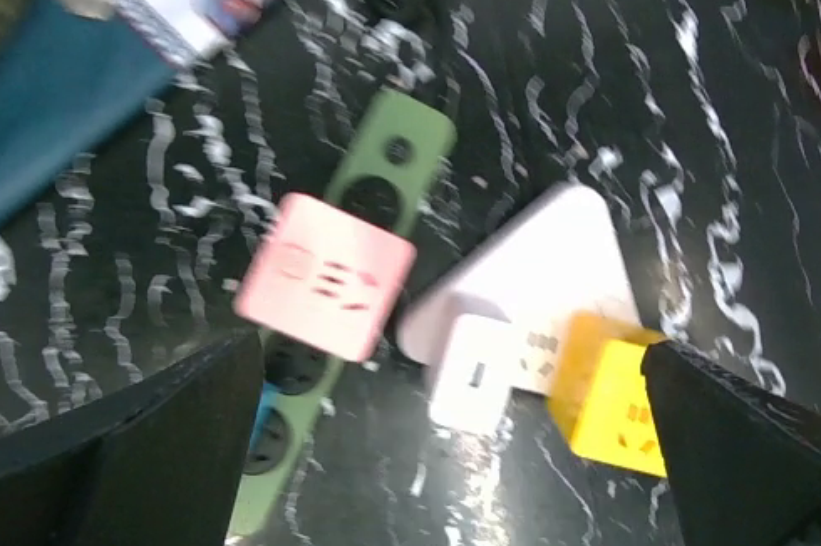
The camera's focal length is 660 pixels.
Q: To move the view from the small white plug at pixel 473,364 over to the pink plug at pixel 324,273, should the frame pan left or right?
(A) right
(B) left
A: B
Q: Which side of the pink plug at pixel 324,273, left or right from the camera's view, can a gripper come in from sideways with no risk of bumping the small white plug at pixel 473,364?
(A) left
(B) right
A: A
